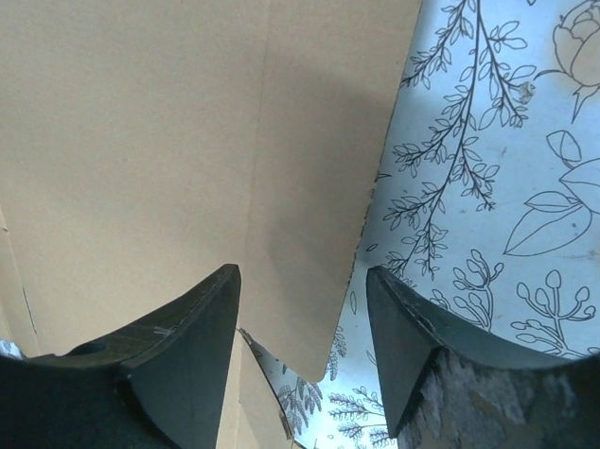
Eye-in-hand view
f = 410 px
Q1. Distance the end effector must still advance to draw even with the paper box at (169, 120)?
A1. 7.2 centimetres.

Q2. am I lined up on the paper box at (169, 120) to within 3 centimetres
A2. No.

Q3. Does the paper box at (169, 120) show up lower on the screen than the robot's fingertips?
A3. No.

